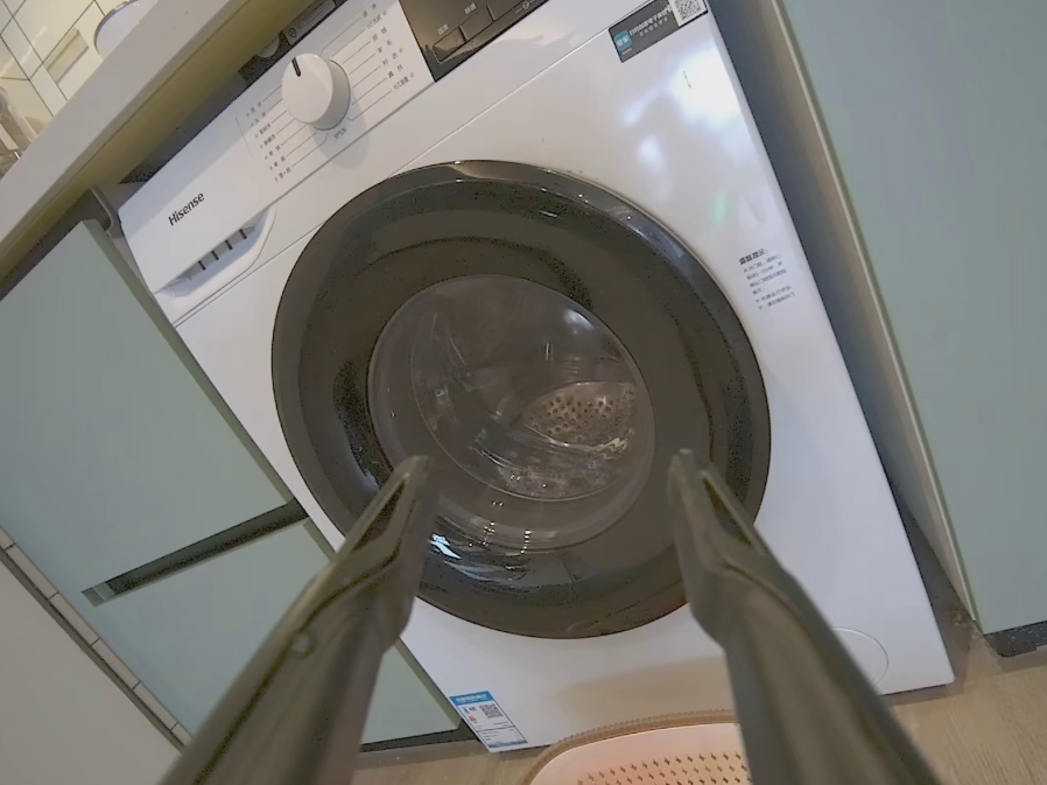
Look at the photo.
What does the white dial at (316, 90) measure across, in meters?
0.061
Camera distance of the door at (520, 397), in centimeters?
57.6
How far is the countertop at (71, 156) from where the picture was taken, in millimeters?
516
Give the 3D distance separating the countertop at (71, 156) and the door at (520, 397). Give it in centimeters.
47.9
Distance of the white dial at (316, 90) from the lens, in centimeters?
46.8
